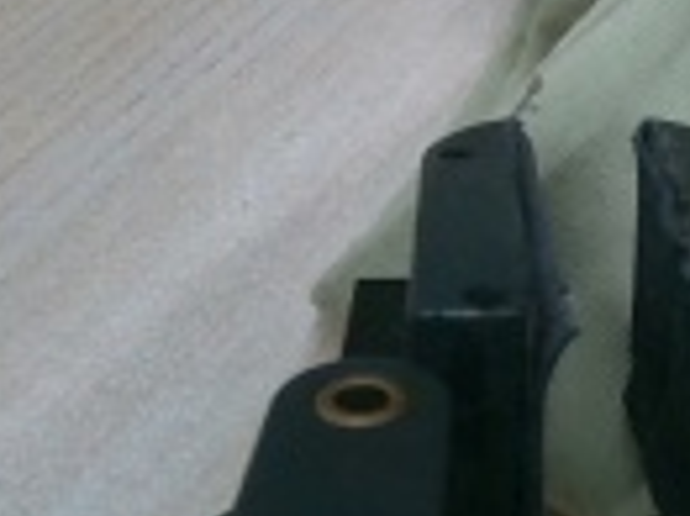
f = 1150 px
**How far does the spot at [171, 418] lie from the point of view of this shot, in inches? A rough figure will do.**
about 5 in

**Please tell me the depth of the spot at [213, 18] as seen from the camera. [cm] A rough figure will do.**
about 13 cm

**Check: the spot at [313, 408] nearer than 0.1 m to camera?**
yes

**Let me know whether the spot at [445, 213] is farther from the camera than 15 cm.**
no

